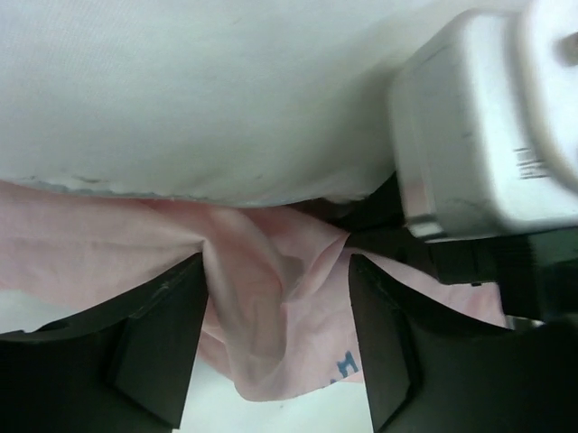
Measured from the camera, the pink pillowcase located at column 90, row 244 is 143mm away.
Comparing pixel column 361, row 313 and pixel column 6, row 264, the more distant object is pixel column 6, row 264.
Judging by eye, pixel column 259, row 149 is 115mm from the camera.
Pixel column 326, row 246 lies at roughly 182mm from the camera.
The real-world distance between pixel column 259, row 149 and the pink pillowcase located at column 90, row 244 is approximately 83mm.
